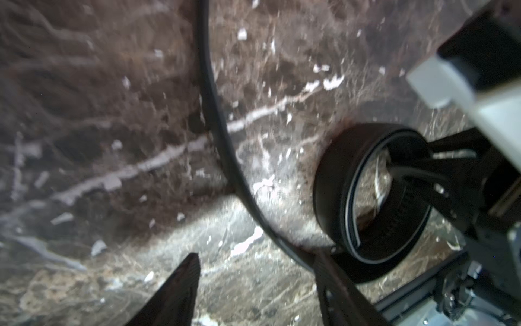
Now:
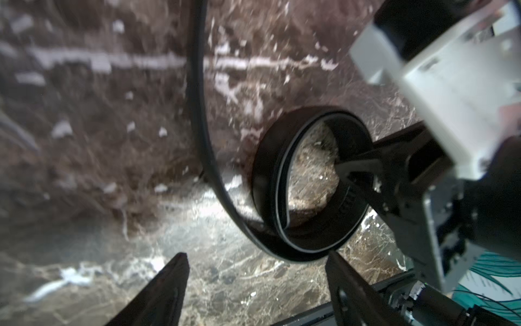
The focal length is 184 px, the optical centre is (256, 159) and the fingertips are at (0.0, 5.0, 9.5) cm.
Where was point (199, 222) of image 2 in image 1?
[232, 276]
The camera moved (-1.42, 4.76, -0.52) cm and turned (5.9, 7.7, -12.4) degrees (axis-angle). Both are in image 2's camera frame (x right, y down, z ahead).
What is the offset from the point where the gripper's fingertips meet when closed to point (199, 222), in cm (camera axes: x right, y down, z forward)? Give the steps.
Match in image 1: (232, 276)
Lens distortion: small
Corrected for the turn = (232, 276) rotated by (-5.9, -7.7, 12.4) degrees = (174, 298)
Disparity in y = 298 - 222 = 76 px
Pixels from centre = 298 - 159 = 139 px
Depth = (focal length × move down - pixels from centre × move ahead) / disparity = (184 × 4.76 - 139 × (-0.52)) / 76 = (875.84 - (-72.28)) / 76 = 948.12 / 76 = 12.5 cm
Right of the camera ≈ -3.9 cm
Down from the camera ≈ 4.0 cm
From the fingertips = (right, down, depth) - fingertips = (-3.9, 4.0, 12.5) - (0.0, 5.0, 9.5) = (-3.9, -1.0, 3.0) cm
Would closing now pinch that exact spot? no
